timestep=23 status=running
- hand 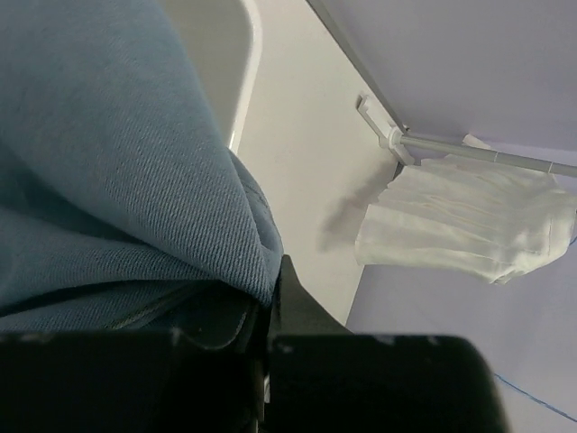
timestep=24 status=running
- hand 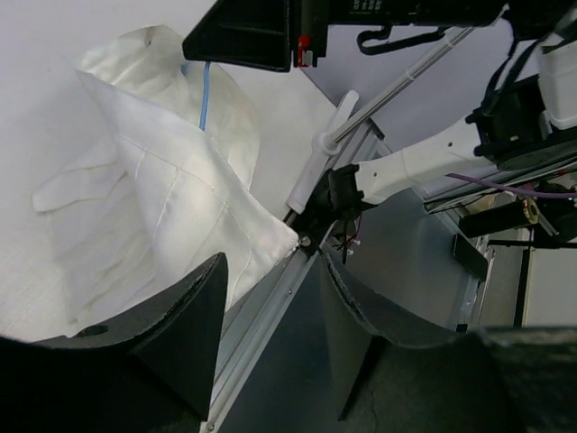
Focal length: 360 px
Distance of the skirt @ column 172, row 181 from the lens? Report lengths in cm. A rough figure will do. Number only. 23
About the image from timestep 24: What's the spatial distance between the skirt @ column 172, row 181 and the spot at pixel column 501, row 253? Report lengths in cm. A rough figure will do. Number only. 287
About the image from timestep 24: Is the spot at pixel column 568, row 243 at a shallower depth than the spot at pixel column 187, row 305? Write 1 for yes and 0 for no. 0
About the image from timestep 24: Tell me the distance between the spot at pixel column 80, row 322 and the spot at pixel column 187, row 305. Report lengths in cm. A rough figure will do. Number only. 45
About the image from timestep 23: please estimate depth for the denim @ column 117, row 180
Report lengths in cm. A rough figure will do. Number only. 10
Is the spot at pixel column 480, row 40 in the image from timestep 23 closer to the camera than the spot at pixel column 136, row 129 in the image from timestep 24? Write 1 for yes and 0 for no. 0
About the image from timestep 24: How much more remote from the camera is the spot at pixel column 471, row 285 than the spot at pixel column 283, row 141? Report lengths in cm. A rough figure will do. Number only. 21
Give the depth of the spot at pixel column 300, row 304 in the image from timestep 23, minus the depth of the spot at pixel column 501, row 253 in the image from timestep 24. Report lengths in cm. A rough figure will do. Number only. -248
